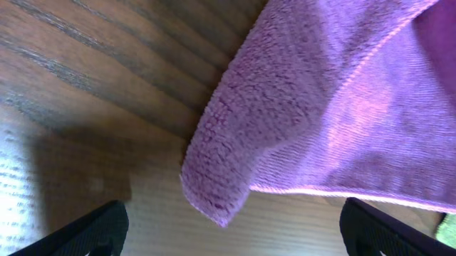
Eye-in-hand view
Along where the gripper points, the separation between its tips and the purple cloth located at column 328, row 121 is 66 mm.
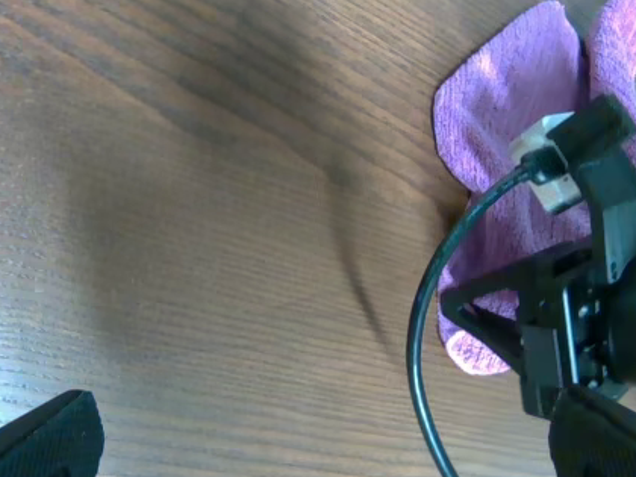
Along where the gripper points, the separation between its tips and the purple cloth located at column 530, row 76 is 304 mm.
